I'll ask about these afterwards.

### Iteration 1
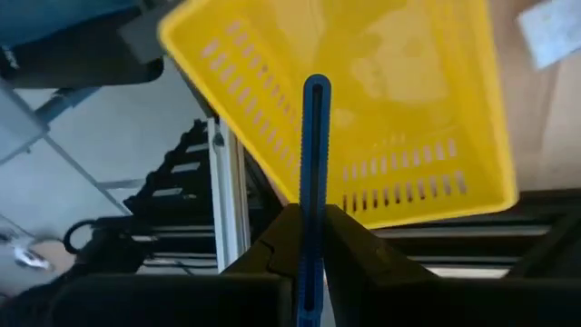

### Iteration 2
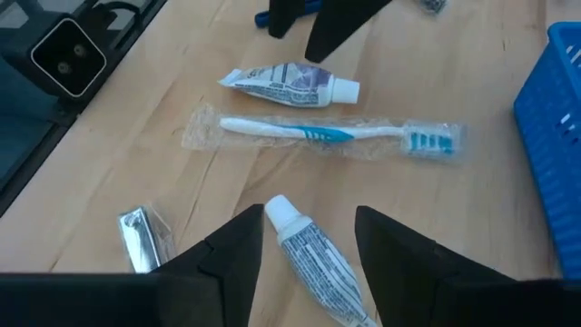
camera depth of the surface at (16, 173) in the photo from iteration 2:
21 cm.
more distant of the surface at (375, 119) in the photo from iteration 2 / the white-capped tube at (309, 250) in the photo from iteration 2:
The surface at (375, 119) in the photo from iteration 2.
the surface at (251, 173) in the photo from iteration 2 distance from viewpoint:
20 cm.
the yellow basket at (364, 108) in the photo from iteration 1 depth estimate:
18 cm.
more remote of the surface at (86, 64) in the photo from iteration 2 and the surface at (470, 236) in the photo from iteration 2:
The surface at (86, 64) in the photo from iteration 2.
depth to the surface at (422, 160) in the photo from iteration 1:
18 cm.
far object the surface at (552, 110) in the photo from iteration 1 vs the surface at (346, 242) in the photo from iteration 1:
The surface at (552, 110) in the photo from iteration 1.
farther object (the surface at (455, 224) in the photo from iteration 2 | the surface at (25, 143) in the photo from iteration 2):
The surface at (25, 143) in the photo from iteration 2.
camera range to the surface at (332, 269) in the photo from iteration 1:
9 cm.
